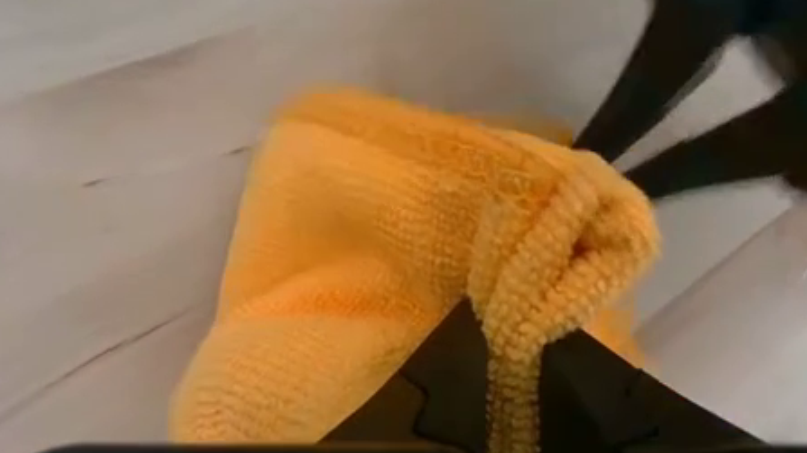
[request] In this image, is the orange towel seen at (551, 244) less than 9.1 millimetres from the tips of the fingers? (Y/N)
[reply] N
